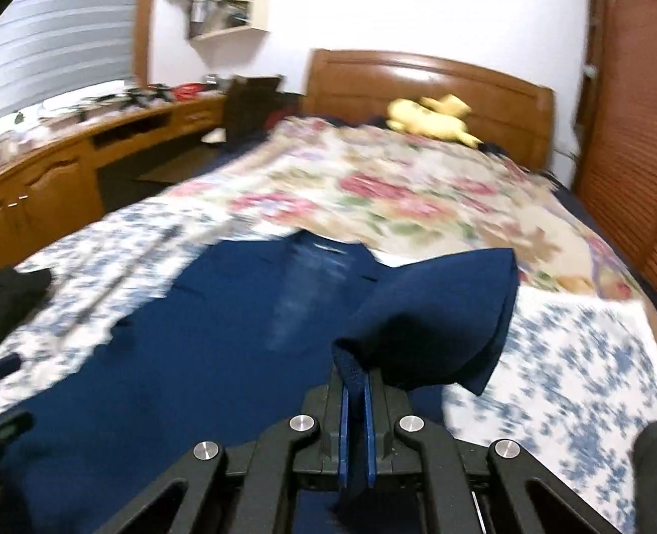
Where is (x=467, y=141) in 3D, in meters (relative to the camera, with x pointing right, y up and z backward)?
(0.646, 0.612, -1.291)

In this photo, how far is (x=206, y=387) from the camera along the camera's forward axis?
0.28 meters

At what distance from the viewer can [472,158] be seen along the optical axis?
3.995 ft

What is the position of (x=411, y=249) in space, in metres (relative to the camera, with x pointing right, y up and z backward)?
(0.152, 0.033, -0.559)

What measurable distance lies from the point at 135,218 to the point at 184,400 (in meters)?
0.55

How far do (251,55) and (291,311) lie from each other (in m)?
2.06

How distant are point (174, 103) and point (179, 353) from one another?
1521 mm

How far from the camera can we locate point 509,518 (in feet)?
0.12

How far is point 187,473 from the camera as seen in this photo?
0.05m

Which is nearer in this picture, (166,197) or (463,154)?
(166,197)

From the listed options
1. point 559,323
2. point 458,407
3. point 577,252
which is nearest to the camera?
point 458,407

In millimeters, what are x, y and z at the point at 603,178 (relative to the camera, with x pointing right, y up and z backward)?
(1094, 390, -849)

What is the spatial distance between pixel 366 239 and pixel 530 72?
5.320ft

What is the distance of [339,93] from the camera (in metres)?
1.59

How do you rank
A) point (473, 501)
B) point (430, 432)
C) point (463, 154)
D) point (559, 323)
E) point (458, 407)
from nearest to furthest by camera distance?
point (473, 501)
point (430, 432)
point (458, 407)
point (559, 323)
point (463, 154)

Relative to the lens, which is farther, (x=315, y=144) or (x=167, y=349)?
(x=315, y=144)

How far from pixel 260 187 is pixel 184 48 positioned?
1.70 metres

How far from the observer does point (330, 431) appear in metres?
0.07

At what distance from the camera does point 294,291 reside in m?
0.43

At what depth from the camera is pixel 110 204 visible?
1.17 meters

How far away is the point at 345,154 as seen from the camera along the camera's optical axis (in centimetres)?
117.7

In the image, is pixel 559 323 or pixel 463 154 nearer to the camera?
pixel 559 323

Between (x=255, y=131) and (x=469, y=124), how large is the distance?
1096 mm
